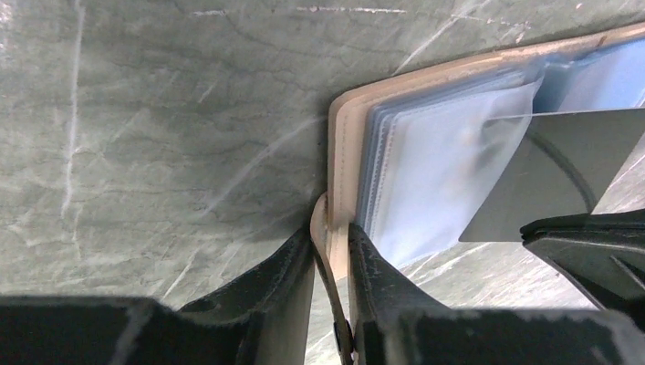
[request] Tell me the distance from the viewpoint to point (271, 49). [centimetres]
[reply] approximately 9.2 centimetres
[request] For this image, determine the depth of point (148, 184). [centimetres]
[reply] approximately 10.5 centimetres
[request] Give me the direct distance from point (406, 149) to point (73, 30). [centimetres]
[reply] approximately 8.6 centimetres
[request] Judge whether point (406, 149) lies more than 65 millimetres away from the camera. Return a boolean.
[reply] true
